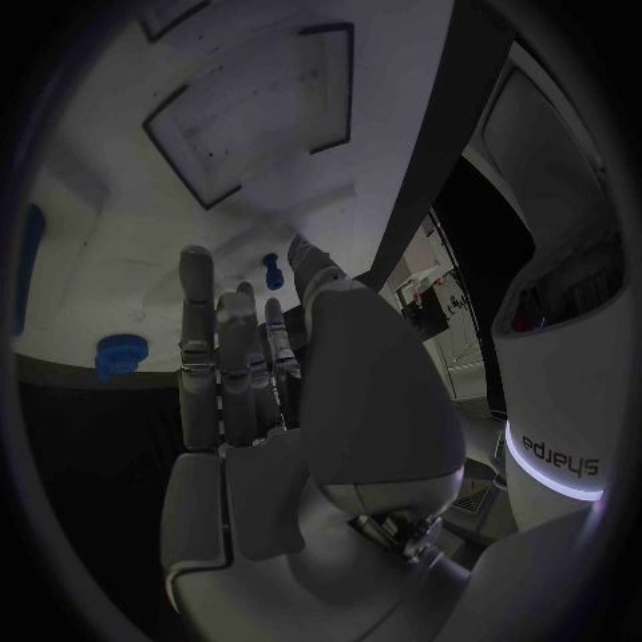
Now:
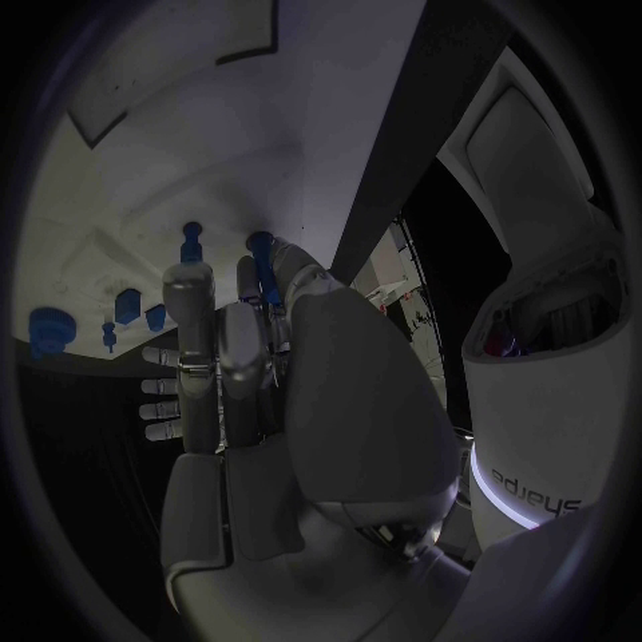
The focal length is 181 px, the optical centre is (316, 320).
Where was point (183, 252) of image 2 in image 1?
[268, 279]
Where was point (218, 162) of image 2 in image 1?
[294, 209]
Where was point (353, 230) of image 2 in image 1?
[390, 237]
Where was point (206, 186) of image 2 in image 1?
[283, 227]
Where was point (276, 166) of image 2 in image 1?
[336, 205]
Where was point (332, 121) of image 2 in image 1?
[375, 163]
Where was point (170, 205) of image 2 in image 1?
[253, 244]
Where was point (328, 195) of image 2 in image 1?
[371, 216]
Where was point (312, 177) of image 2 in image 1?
[360, 206]
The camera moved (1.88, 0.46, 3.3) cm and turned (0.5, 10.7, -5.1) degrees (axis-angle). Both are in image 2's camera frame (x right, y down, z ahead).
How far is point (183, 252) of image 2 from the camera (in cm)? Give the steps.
Same point in image 1: (268, 279)
Lens distortion: too large to triangulate
Depth ~ 8.0 cm
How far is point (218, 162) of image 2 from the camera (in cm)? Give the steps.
Same point in image 1: (294, 209)
Lens distortion: too large to triangulate
Depth ~ 6.5 cm
